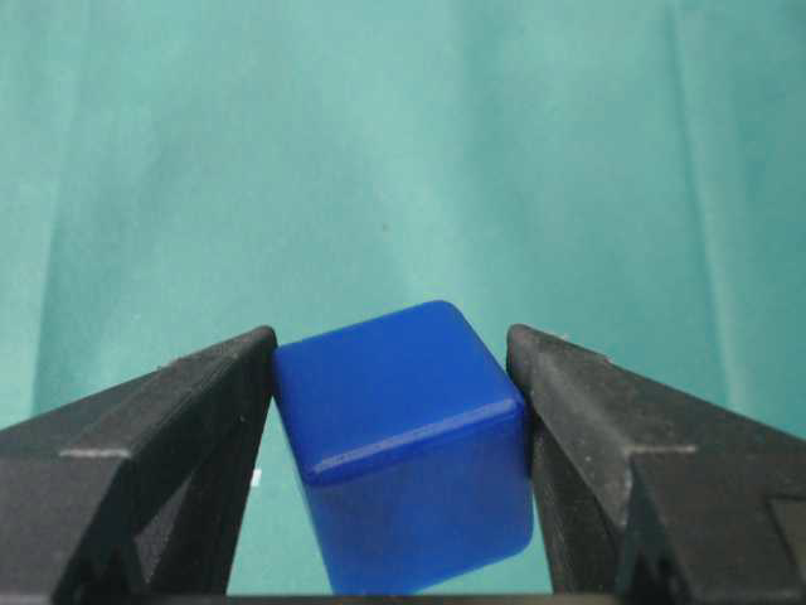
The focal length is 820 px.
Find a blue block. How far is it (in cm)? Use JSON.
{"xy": [407, 421], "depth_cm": 11.4}
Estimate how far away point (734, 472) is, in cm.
8.6
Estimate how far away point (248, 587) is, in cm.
26.8
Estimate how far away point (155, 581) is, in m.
0.114
